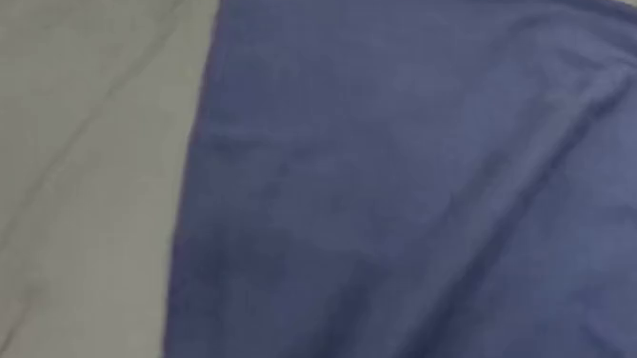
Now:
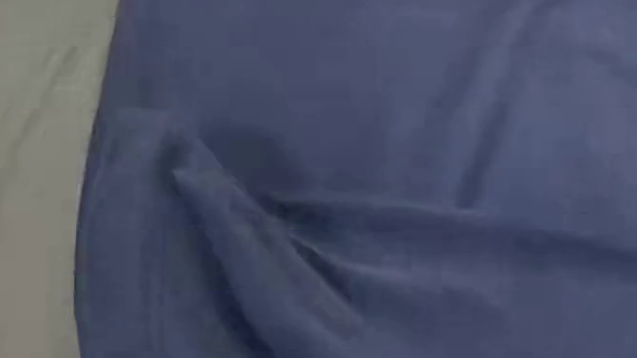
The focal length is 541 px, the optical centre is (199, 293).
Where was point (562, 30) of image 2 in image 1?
[569, 101]
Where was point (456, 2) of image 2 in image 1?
[477, 72]
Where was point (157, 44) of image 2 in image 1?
[220, 82]
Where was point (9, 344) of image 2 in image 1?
[75, 303]
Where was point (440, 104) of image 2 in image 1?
[458, 152]
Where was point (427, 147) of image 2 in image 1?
[444, 184]
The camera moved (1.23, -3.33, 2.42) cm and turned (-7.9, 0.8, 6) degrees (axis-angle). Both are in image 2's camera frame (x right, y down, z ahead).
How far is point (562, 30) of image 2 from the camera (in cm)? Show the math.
In image 1: (569, 101)
Lens distortion: too large to triangulate
Estimated depth ≈ 21.6 cm
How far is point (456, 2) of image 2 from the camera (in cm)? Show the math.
In image 1: (477, 72)
Lens distortion: too large to triangulate
Estimated depth ≈ 22.2 cm
